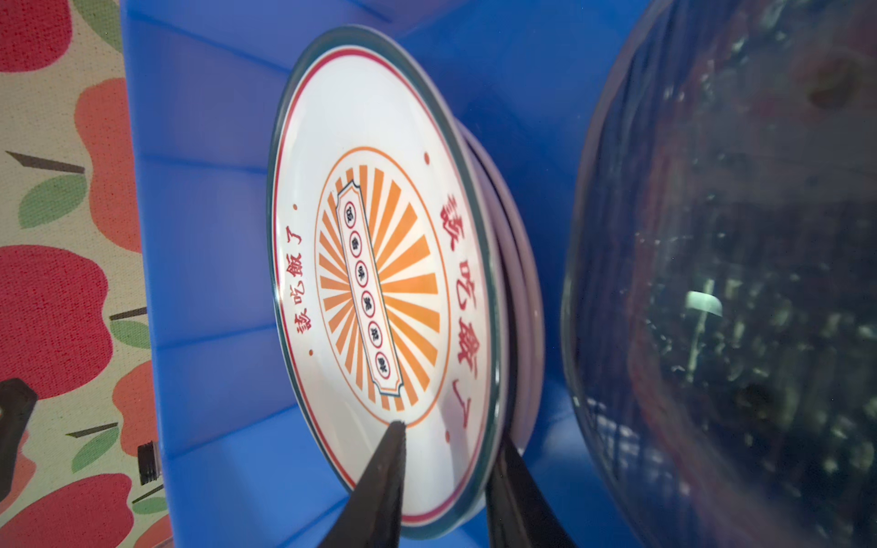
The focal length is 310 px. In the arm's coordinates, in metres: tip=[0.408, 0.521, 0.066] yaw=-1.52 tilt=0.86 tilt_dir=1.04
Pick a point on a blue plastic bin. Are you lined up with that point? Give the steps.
Blue plastic bin: at (213, 284)
Where the gripper would land if lowered straight down: (451, 429)
Error right in the picture ≈ -0.160 m
Error up in the picture ≈ 0.035 m
Picture right, in the arm's axes = (cos(yaw), sin(yaw)) = (cos(-1.52), sin(-1.52)) = (0.051, -0.999)
Picture up, in the arm's axes = (-sin(yaw), cos(yaw)) = (0.999, 0.051)
Move = error right × picture right + error up × picture up = -0.160 × (0.051, -0.999) + 0.035 × (0.999, 0.051) = (0.027, 0.162) m
Target = tip + move = (0.408, 0.521) + (0.027, 0.162) = (0.435, 0.683) m
Length of the move = √(0.027² + 0.162²) = 0.164 m
Lined up (within 0.02 m)? 0.164 ≥ 0.02, so no
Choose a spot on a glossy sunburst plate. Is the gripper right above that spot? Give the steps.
Glossy sunburst plate: at (379, 284)
Where the gripper would land if lowered straight down: (451, 429)
Error right in the picture ≈ -0.045 m
Error up in the picture ≈ 0.040 m
Picture right, in the arm's axes = (cos(yaw), sin(yaw)) = (cos(-1.52), sin(-1.52)) = (0.051, -0.999)
Picture up, in the arm's axes = (-sin(yaw), cos(yaw)) = (0.999, 0.051)
Move = error right × picture right + error up × picture up = -0.045 × (0.051, -0.999) + 0.040 × (0.999, 0.051) = (0.038, 0.047) m
Target = tip + move = (0.408, 0.521) + (0.038, 0.047) = (0.446, 0.568) m
Length of the move = √(0.038² + 0.047²) = 0.060 m
Lined up (within 0.02 m)? 0.060 ≥ 0.02, so no
